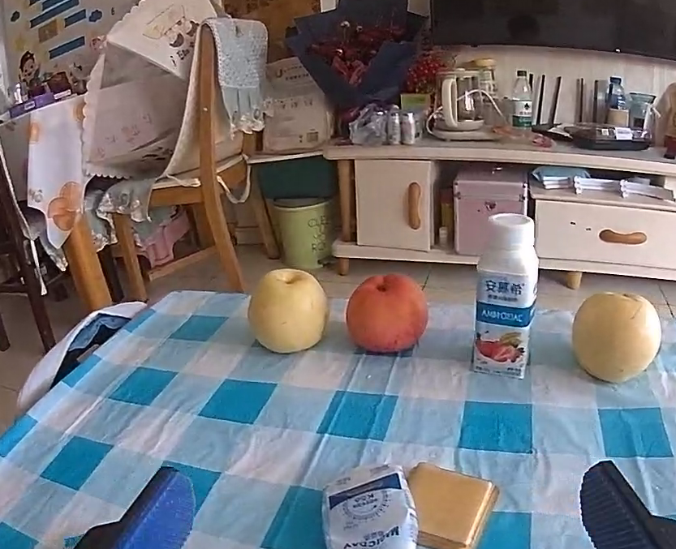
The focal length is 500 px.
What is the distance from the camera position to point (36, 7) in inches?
82.03

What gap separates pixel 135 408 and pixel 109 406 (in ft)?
0.105

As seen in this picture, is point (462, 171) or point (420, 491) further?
point (462, 171)

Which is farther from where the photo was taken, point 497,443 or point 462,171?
point 462,171

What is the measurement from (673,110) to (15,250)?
2.155 m

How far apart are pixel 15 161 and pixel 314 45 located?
101.1cm

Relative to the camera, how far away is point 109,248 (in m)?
1.734

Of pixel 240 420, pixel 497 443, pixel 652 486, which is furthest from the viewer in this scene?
pixel 240 420

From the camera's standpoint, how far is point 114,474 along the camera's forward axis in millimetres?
351

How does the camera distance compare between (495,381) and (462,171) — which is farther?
(462,171)

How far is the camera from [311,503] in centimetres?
31.1

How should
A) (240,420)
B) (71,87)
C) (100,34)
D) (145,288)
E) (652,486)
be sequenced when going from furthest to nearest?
1. (100,34)
2. (145,288)
3. (71,87)
4. (240,420)
5. (652,486)

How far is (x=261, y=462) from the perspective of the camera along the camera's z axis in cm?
35.4

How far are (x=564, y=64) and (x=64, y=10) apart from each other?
7.665ft

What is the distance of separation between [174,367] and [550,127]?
4.789 ft

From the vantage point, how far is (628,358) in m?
0.358

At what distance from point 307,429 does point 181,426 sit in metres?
0.114

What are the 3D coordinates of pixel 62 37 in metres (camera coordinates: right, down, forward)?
(-1.453, -1.263, 2.108)

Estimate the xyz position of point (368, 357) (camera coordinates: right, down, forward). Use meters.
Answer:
(0.028, 0.078, 0.467)

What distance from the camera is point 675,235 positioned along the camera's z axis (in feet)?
4.096

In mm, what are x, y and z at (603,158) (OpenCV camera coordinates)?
(751, -356, 1274)

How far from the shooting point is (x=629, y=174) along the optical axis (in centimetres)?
135.8

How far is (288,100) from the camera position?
1.689 m
